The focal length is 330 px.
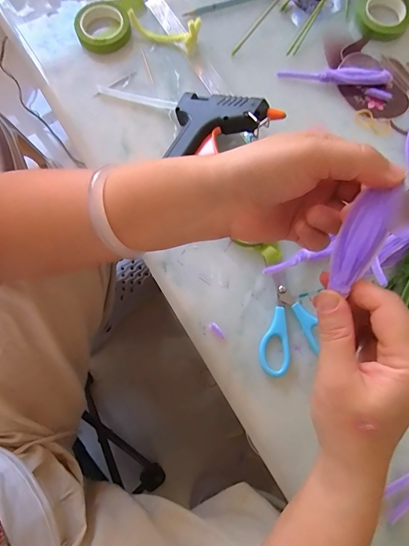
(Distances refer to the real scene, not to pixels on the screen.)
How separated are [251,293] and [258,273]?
0.02 meters

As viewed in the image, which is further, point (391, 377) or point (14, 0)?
point (14, 0)

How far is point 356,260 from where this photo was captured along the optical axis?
0.643 feet

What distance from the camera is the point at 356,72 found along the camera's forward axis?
15.39 inches

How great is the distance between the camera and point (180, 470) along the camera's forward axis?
70.0 cm

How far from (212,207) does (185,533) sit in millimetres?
344

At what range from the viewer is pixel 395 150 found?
37.4 cm

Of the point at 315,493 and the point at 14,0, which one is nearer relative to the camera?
the point at 315,493

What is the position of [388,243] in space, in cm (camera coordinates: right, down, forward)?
(18.2, -2.9, 32.4)

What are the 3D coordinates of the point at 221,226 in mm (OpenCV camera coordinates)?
(11, -31, 222)

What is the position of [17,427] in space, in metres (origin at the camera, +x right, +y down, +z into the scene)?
(-0.220, 0.182, 0.391)

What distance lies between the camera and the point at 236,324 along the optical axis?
1.060ft

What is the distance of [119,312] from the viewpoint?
723mm

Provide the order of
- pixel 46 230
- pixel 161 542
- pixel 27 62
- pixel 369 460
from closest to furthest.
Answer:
1. pixel 369 460
2. pixel 46 230
3. pixel 161 542
4. pixel 27 62

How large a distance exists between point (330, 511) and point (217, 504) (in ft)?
0.93

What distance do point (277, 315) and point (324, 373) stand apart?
0.439ft

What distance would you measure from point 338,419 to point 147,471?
0.61 meters

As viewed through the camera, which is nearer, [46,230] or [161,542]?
[46,230]

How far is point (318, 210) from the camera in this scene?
0.691ft

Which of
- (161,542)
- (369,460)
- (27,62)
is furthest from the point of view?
(27,62)

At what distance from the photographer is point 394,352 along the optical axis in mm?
181

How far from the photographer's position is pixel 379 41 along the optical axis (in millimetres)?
418

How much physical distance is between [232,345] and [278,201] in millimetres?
163
